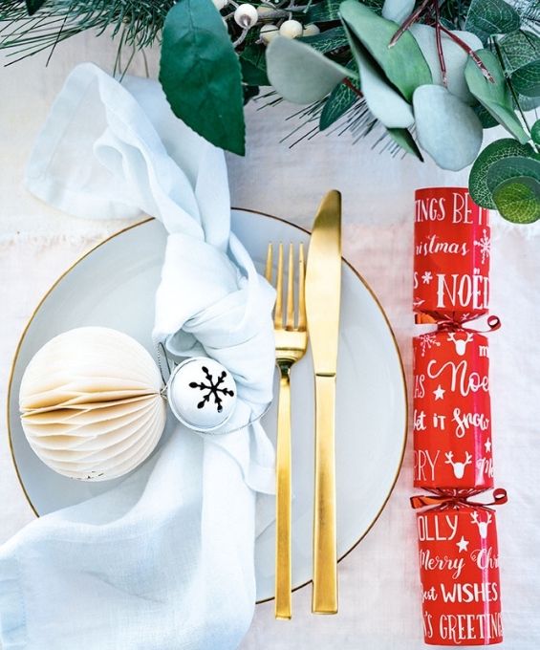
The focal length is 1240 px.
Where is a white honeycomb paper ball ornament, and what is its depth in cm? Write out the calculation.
Position in the image: (92, 403)
Edges: (84, 327), (99, 480)
Span in pixels = √((99 - 84)² + (480 - 327)²) = 154 px
Physical span ≈ 8.3 cm
Distance from the camera = focal length · physical span / span in pixels = 1240 · 8.3 / 154 = 66.8 cm
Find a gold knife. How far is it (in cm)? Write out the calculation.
Position in the image: (326, 387)
Edges: (323, 611), (329, 192)
Span in pixels = √((329 - 323)² + (611 - 192)²) = 419 px
Physical span ≈ 23.9 cm
Distance from the camera = focal length · physical span / span in pixels = 1240 · 23.9 / 419 = 70.7 cm
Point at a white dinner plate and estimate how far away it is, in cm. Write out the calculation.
Position in the image: (358, 384)
Edges: (43, 301), (401, 453)
Span in pixels = √((401 - 43)² + (453 - 301)²) = 389 px
Physical span ≈ 22.6 cm
Distance from the camera = focal length · physical span / span in pixels = 1240 · 22.6 / 389 = 72.0 cm
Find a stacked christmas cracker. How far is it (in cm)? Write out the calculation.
Position in the image: (453, 421)
Edges: (445, 187), (461, 642)
Span in pixels = √((461 - 445)² + (642 - 187)²) = 455 px
Physical span ≈ 25.3 cm
Distance from the camera = focal length · physical span / span in pixels = 1240 · 25.3 / 455 = 68.9 cm
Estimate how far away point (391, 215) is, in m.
0.74
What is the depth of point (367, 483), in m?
0.71
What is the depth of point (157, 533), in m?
0.70
